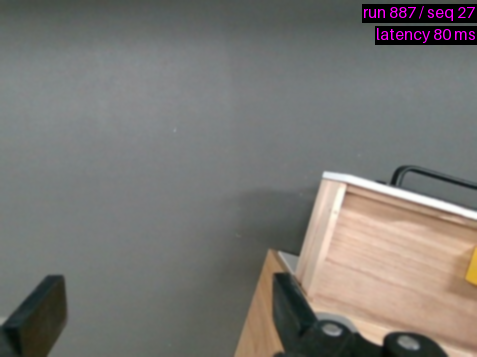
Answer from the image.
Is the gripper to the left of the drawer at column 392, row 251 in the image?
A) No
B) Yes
B) Yes
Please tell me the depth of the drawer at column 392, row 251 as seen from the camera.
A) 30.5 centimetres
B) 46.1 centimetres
B) 46.1 centimetres
